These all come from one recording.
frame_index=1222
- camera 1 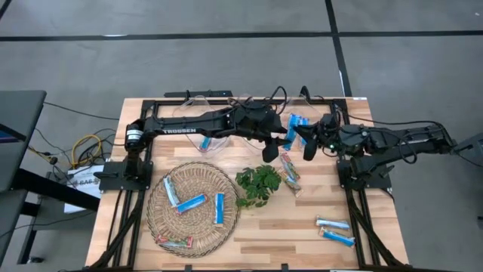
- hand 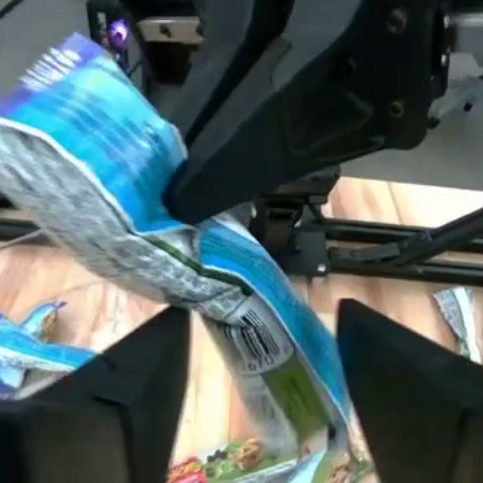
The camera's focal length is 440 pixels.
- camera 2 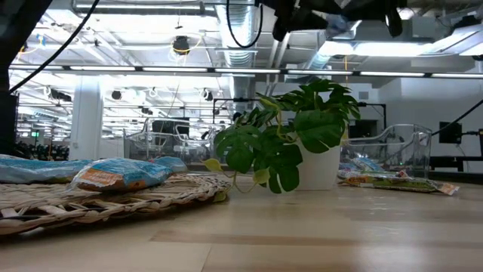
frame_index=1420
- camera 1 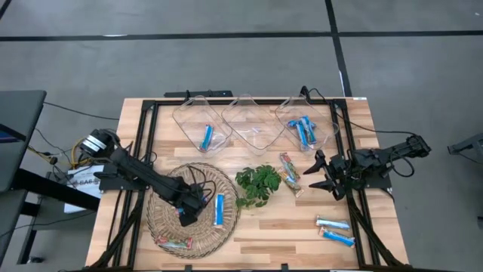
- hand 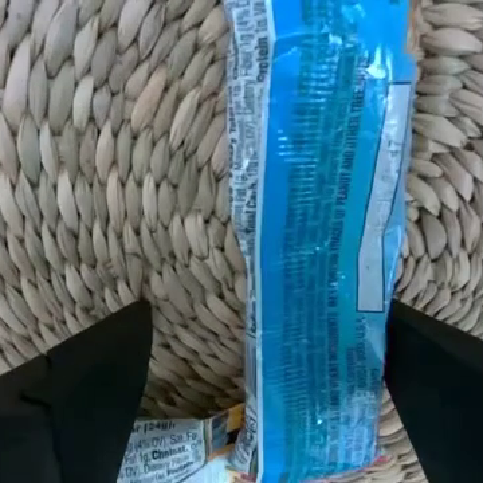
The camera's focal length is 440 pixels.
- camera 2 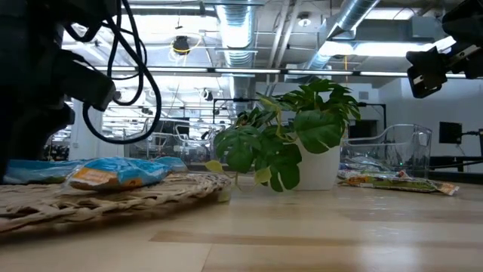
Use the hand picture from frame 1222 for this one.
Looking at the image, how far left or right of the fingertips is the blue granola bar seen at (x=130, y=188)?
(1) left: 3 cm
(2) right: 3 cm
(1)

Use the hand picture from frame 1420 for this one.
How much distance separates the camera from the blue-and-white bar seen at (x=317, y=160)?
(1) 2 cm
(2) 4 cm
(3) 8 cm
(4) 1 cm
(3)

